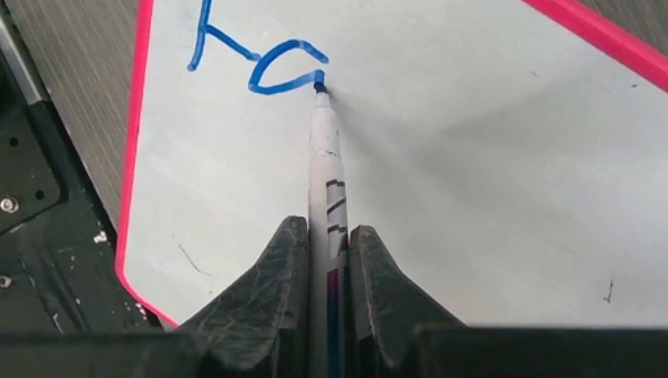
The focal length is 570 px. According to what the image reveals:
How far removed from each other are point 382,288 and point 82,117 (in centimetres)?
34.9

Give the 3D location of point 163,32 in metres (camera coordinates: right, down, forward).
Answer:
(-0.060, -0.055, 0.197)

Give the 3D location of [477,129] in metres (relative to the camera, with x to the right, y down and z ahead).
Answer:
(0.041, -0.017, 0.162)

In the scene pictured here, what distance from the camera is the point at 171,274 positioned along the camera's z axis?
0.316 metres

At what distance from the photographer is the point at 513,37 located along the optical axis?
0.457ft

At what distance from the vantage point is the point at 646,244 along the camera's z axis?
0.524 feet

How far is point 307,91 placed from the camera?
0.601 ft

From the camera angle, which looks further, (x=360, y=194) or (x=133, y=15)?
(x=133, y=15)

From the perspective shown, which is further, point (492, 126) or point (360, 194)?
point (360, 194)

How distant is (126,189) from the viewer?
27.9cm

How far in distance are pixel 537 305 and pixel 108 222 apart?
11.77 inches

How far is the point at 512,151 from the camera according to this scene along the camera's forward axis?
161 mm

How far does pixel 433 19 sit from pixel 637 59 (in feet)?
0.164

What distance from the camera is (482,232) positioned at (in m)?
0.187

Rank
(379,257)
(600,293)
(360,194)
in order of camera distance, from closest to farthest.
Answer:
(379,257), (600,293), (360,194)

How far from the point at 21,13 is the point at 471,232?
35.9cm

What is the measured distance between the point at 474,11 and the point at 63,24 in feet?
1.116

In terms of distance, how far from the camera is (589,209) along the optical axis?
0.162 m

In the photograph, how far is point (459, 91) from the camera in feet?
0.513

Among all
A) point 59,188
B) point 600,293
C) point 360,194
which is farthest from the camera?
point 59,188

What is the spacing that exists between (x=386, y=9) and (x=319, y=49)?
2.7 cm

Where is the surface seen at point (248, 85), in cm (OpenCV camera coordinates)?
(-2.9, -3.6, 19.5)

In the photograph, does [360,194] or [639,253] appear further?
[360,194]
